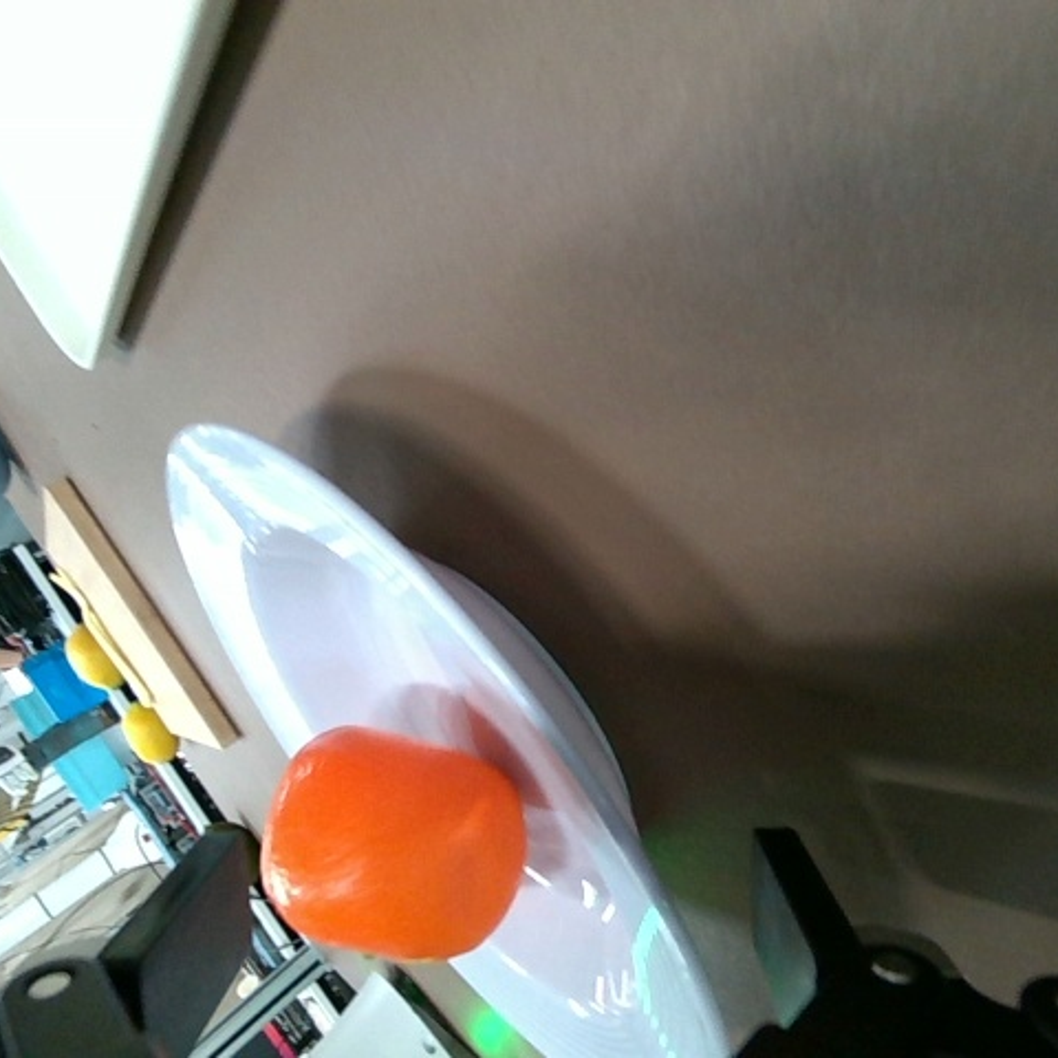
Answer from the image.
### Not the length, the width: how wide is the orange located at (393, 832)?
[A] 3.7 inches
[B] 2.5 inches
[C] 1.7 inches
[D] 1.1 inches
[B]

